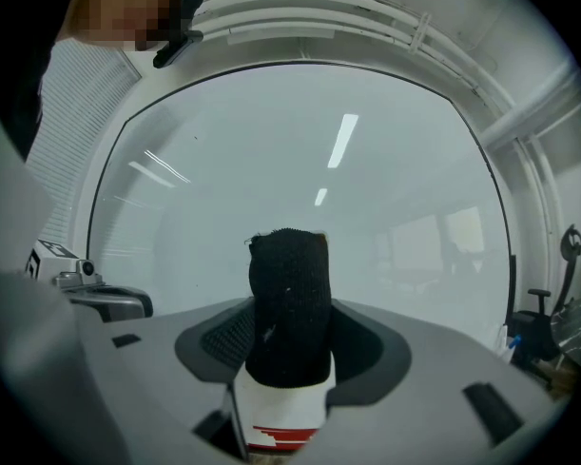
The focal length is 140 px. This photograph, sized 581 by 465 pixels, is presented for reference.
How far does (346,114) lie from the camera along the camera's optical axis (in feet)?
0.837

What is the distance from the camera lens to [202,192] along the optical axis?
0.213m

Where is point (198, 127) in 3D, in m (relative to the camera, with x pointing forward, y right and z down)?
(0.243, -0.205, -0.231)

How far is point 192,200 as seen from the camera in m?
0.210

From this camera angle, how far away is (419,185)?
223 millimetres

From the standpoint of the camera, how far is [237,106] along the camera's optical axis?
10.24 inches

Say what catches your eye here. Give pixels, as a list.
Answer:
- eraser (289, 308)

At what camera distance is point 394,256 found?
19.6 cm

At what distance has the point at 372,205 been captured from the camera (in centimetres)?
21.1

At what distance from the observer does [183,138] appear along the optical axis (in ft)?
0.774
